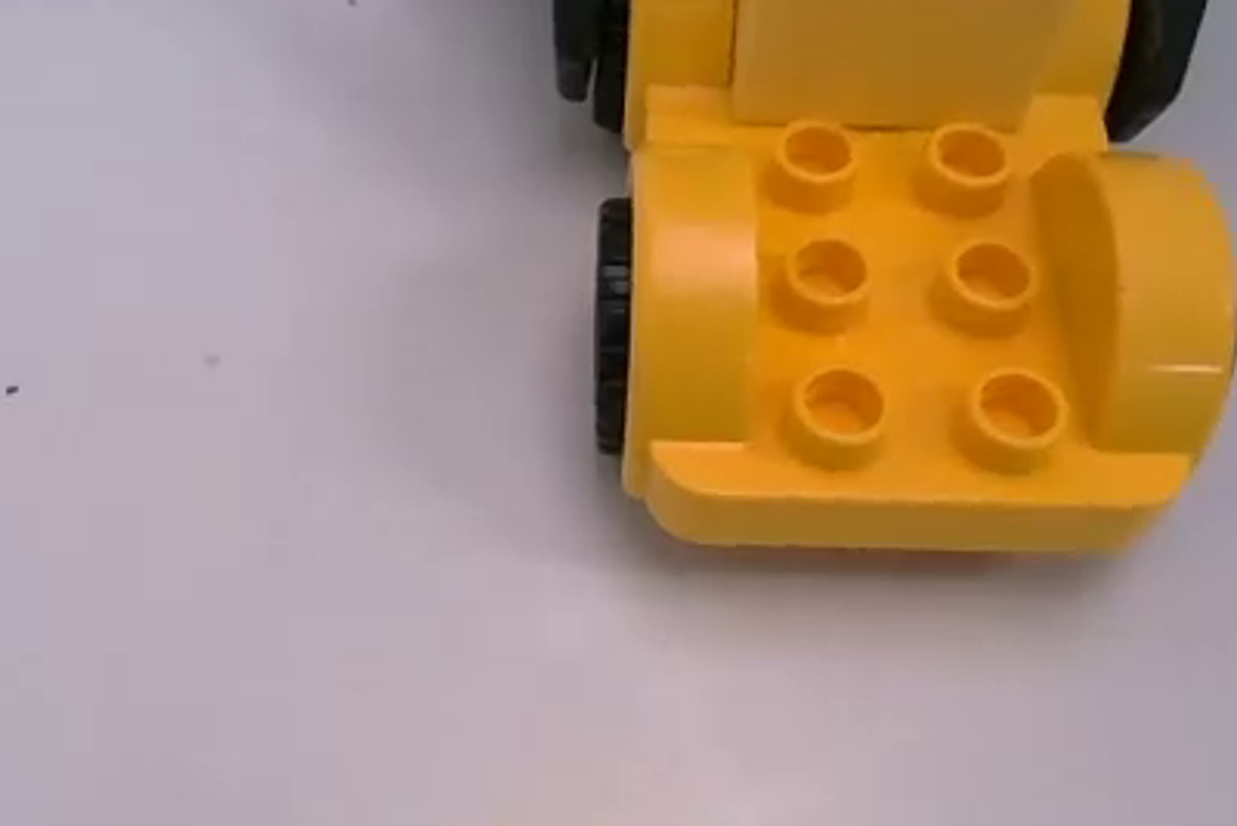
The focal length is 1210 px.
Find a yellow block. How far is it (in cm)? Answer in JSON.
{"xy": [954, 335], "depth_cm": 11.8}
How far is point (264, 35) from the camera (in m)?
0.17
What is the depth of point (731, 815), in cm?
11.8
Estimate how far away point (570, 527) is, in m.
0.13
